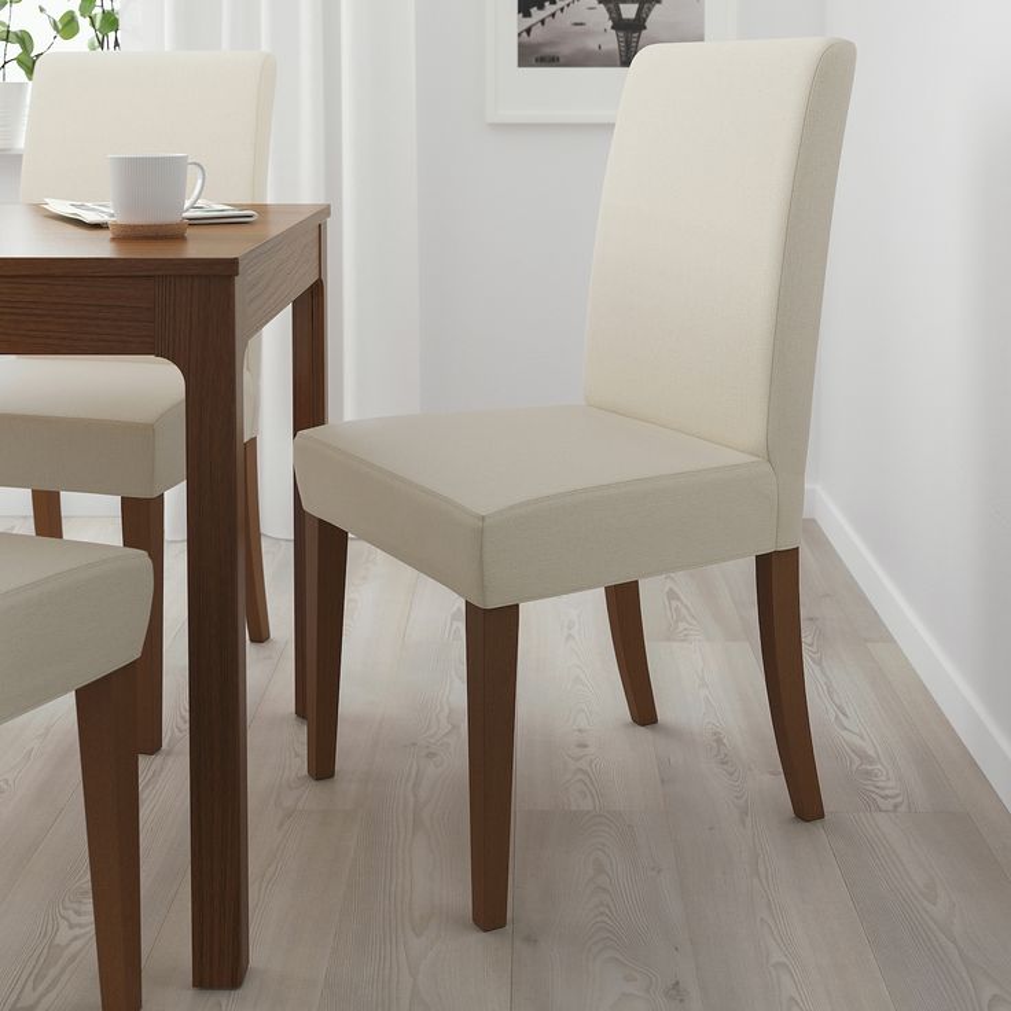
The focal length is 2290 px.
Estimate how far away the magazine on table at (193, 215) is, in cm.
276.6
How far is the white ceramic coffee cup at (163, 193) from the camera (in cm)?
256.0
